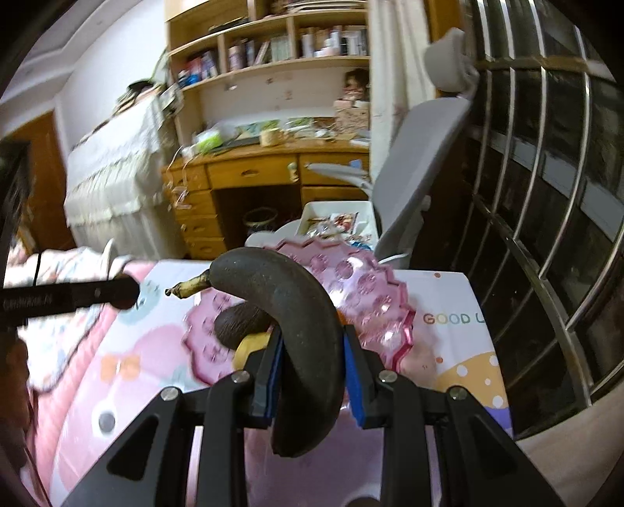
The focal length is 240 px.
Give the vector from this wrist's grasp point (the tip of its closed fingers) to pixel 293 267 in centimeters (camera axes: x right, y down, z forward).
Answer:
(-1.2, -3.7, 0.2)

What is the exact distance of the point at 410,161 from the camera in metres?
0.470

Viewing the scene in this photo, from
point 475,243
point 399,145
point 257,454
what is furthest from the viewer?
point 399,145

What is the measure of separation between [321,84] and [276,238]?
1.261 metres

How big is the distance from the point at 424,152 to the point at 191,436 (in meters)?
0.505

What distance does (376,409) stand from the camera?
0.218 feet

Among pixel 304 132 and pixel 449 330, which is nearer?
pixel 449 330

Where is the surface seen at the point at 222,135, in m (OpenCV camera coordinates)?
(-0.572, -0.845, 1.265)

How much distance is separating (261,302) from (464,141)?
0.759 meters

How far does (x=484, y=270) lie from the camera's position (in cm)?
50.4

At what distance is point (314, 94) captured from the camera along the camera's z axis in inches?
46.99

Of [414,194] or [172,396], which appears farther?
[414,194]

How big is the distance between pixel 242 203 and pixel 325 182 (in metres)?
0.707

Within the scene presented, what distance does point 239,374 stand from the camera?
0.078 metres

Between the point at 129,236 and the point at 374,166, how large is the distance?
1.622 meters

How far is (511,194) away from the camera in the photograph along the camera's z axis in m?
0.372

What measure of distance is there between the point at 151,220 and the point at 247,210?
2.186 feet

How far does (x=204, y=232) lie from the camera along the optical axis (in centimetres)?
134.9

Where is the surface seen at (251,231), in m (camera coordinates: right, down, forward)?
(-0.394, -0.241, 1.487)

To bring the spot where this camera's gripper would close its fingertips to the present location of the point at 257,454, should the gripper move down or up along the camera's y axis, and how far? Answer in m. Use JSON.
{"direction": "down", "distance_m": 0.168}

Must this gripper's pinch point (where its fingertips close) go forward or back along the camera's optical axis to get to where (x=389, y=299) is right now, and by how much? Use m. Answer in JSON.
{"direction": "forward", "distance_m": 0.164}

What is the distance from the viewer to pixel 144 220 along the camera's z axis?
3.997ft

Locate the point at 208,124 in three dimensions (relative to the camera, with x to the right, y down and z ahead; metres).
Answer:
(-0.762, -1.048, 1.388)

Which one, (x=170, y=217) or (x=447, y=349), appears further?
(x=170, y=217)

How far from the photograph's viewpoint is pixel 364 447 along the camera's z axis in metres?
0.201

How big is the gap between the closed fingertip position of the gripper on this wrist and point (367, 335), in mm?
177

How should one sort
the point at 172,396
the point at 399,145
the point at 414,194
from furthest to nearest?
the point at 399,145 > the point at 414,194 > the point at 172,396
